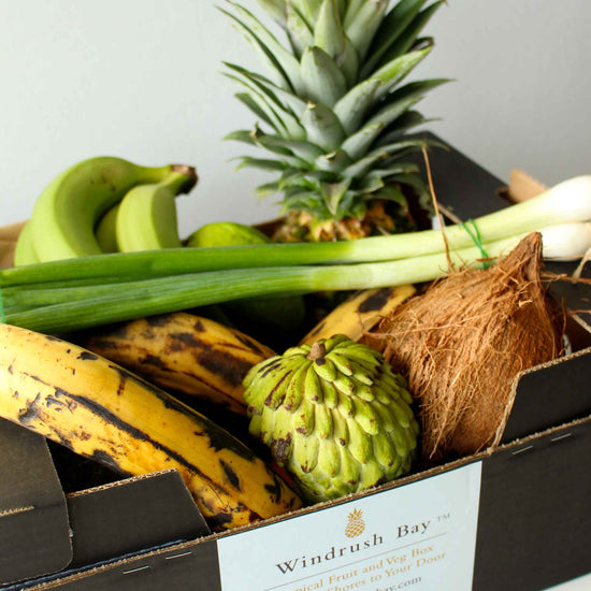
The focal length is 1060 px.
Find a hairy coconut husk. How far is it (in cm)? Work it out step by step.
Location: (472, 347)
Opposite edges: (422, 452), (541, 238)
Span in pixels = sqrt((541 - 422)^2 + (452 - 238)^2) = 245 px
True span: about 15.2 cm
Depth = focal length * true span / span in pixels = 1060 * 15.2 / 245 = 65.8 cm
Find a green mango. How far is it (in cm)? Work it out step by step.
Location: (255, 311)
Opposite edges: (212, 222), (288, 344)
Span in pixels = sqrt((288 - 212)^2 + (344 - 222)^2) = 144 px
True span: about 10.8 cm
Depth = focal length * true span / span in pixels = 1060 * 10.8 / 144 = 79.5 cm
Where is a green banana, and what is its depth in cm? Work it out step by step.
Location: (86, 203)
Opposite edges: (32, 242), (174, 164)
Span in pixels = sqrt((174 - 32)^2 + (242 - 164)^2) = 162 px
True span: about 12.3 cm
Depth = focal length * true span / span in pixels = 1060 * 12.3 / 162 = 80.5 cm
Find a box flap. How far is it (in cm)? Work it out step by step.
Location: (132, 517)
Opposite edges: (73, 530), (195, 504)
Span in pixels = sqrt((195 - 73)^2 + (530 - 504)^2) = 125 px
True span: about 6.7 cm
Depth = focal length * true span / span in pixels = 1060 * 6.7 / 125 = 56.8 cm
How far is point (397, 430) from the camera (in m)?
0.623
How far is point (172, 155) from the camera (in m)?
1.068
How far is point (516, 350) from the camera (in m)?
0.653
